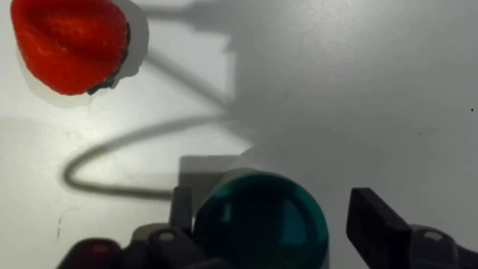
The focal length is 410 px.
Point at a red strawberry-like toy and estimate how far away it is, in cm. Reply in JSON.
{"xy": [68, 22], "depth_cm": 15.5}
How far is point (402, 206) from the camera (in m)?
0.210
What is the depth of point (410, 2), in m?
0.196
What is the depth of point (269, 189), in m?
0.154
